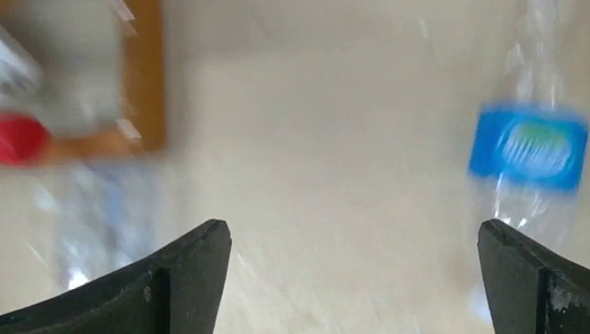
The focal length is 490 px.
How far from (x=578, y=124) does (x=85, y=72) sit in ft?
1.113

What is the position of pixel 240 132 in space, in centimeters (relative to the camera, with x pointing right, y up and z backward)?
(-3.7, 2.4, -34.7)

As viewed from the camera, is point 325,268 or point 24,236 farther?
point 24,236

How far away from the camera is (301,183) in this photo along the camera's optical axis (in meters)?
0.332

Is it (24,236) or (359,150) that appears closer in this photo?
(359,150)

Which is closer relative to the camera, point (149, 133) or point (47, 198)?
point (149, 133)

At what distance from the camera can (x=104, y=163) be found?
0.368 metres

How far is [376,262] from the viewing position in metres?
0.313

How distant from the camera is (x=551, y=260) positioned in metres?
0.102

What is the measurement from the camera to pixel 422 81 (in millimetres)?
322

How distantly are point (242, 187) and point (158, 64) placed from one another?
104 millimetres

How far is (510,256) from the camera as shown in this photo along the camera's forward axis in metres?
0.115

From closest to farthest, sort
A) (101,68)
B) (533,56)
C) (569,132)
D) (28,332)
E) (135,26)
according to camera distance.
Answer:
(28,332)
(569,132)
(533,56)
(135,26)
(101,68)

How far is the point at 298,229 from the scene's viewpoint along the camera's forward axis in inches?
12.92

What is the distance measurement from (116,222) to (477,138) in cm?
25.6

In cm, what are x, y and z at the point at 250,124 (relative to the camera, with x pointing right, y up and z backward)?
(-3.0, 3.0, -34.6)

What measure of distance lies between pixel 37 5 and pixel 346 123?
9.78 inches

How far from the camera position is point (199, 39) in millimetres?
364

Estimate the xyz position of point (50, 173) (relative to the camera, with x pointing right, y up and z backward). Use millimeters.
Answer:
(-177, -5, -378)

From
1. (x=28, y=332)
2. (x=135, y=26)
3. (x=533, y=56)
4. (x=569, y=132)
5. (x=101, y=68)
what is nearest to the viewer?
(x=28, y=332)

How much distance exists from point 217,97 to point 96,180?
0.107 m

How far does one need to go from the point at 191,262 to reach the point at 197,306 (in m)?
0.013

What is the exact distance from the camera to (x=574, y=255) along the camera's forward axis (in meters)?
0.284
